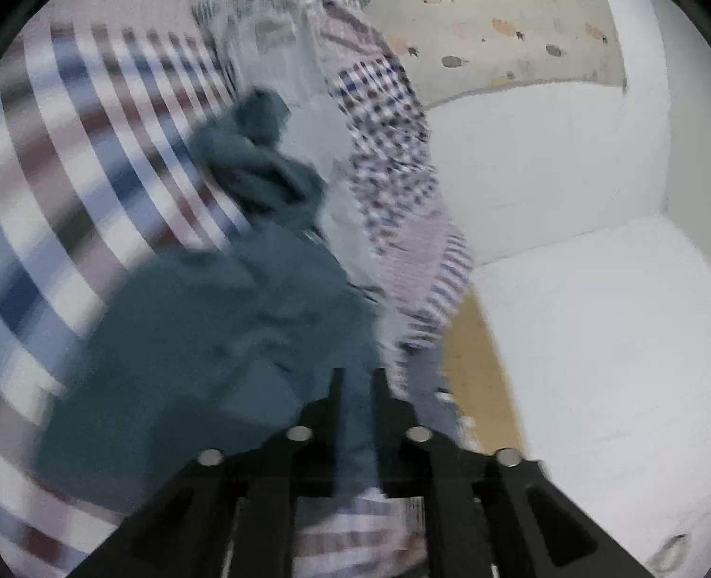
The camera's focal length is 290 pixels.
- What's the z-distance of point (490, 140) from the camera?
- I'd estimate 116.9 centimeters.
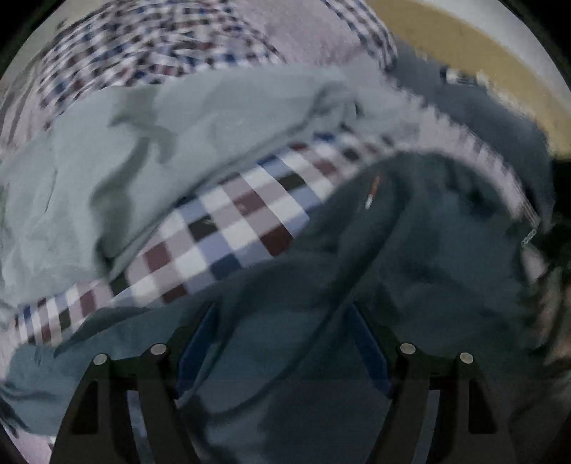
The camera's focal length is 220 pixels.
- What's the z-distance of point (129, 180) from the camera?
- I'd estimate 17.6 centimeters.
